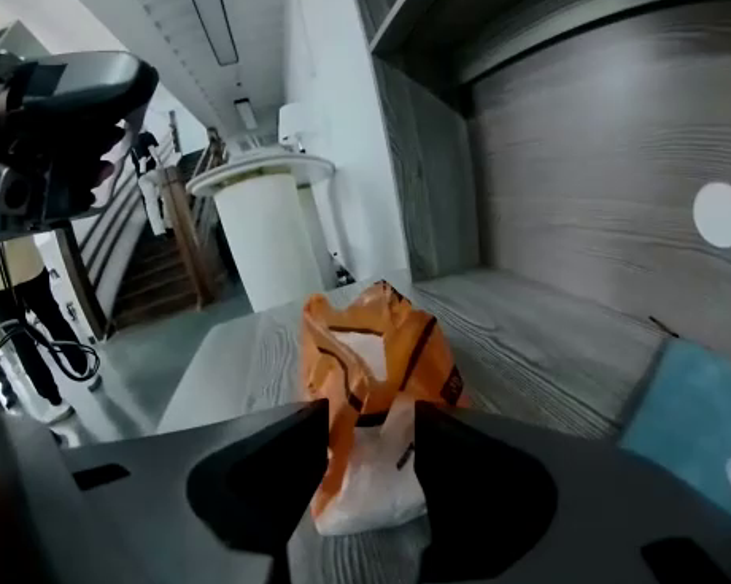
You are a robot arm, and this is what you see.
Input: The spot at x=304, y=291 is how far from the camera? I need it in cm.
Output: 88.3 cm
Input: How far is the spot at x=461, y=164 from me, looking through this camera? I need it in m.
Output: 0.314 m
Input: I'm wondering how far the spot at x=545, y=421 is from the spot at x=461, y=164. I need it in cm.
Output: 33.6 cm
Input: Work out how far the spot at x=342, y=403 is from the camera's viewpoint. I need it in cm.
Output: 10.2 cm
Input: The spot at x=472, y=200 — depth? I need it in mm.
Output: 338 mm
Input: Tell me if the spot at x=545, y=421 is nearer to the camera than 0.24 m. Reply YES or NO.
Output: YES
